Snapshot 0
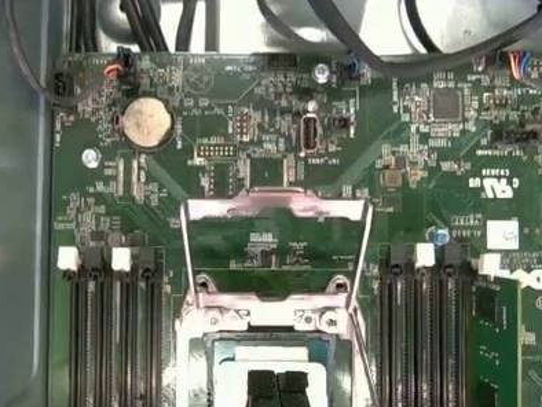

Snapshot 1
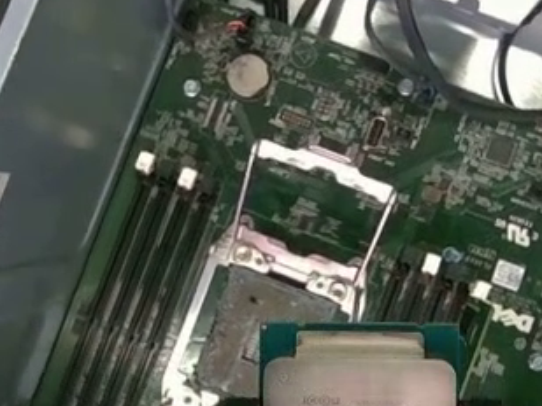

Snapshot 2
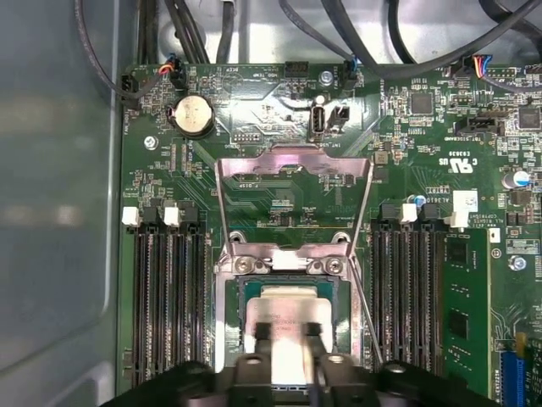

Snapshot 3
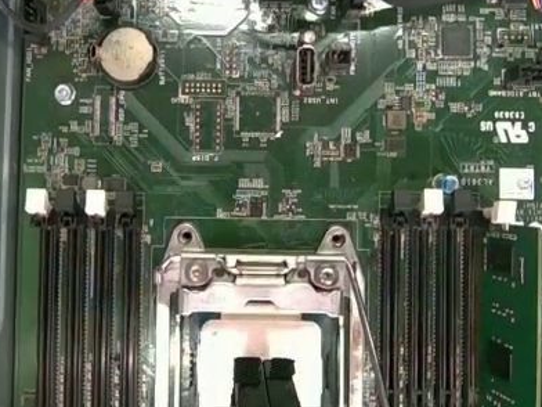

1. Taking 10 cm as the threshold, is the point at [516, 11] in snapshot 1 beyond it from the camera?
yes
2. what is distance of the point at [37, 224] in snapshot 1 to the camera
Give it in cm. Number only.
27.0
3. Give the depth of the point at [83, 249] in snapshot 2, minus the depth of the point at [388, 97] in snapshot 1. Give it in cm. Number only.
-17.1
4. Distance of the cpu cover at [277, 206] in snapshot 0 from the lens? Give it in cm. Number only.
22.2
